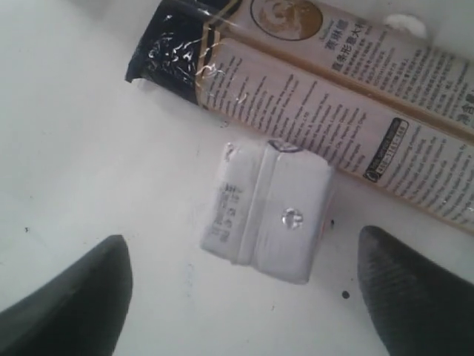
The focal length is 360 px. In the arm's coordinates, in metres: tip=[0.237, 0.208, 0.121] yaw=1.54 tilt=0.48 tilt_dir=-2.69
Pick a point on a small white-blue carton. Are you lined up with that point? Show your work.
Small white-blue carton: at (267, 211)
Where the gripper would land: (247, 257)
Gap right in the image ≈ 0.006 m
Gap up in the image ≈ 0.017 m
Image right, in the arm's axes = (cos(yaw), sin(yaw)) = (cos(1.54), sin(1.54)) = (0.031, 1.000)
Image up, in the arm's axes = (-sin(yaw), cos(yaw)) = (-1.000, 0.031)
Move = gap right * image right + gap up * image up = 0.006 * (0.031, 1.000) + 0.017 * (-1.000, 0.031) = (-0.017, 0.007) m
New position = tip + move = (0.237, 0.208) + (-0.017, 0.007) = (0.220, 0.215) m
Length of the move = sqrt((-0.017)^2 + 0.007^2) = 0.018 m
Lined up (within 0.02 m)? 0.018 < 0.02, so yes
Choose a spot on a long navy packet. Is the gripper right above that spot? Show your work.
Long navy packet: at (333, 112)
Where the gripper would land: (247, 257)
Gap right in the image ≈ 0.033 m
Gap up in the image ≈ 0.067 m
Image right, in the arm's axes = (cos(yaw), sin(yaw)) = (cos(1.54), sin(1.54)) = (0.031, 1.000)
Image up, in the arm's axes = (-sin(yaw), cos(yaw)) = (-1.000, 0.031)
Move = gap right * image right + gap up * image up = 0.033 * (0.031, 1.000) + 0.067 * (-1.000, 0.031) = (-0.066, 0.035) m
New position = tip + move = (0.237, 0.208) + (-0.066, 0.035) = (0.171, 0.243) m
Length of the move = sqrt((-0.066)^2 + 0.035^2) = 0.075 m
Lined up (within 0.02 m)? 0.075 >= 0.02, so no
